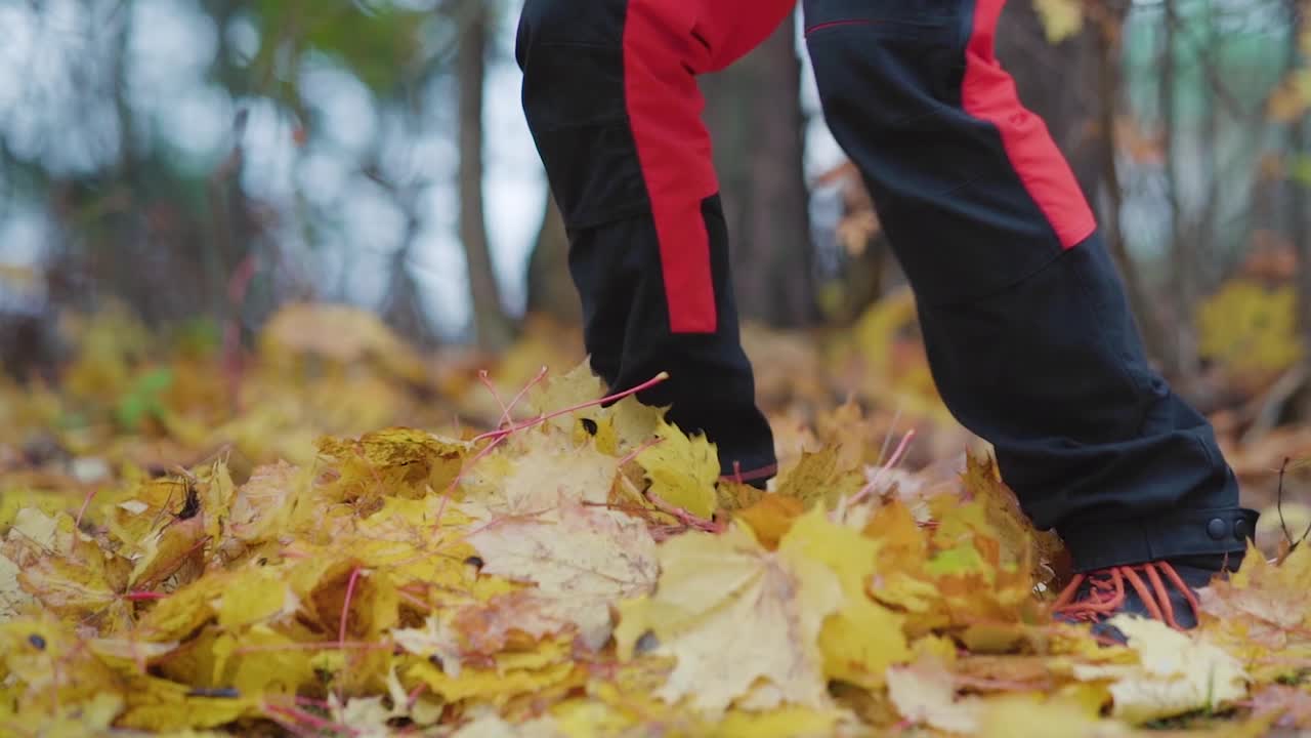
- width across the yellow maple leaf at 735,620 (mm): 142
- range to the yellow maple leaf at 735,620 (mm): 1116
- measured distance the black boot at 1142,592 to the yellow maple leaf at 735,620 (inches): 14.2
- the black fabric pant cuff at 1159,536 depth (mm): 1283
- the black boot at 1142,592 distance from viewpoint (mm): 1252
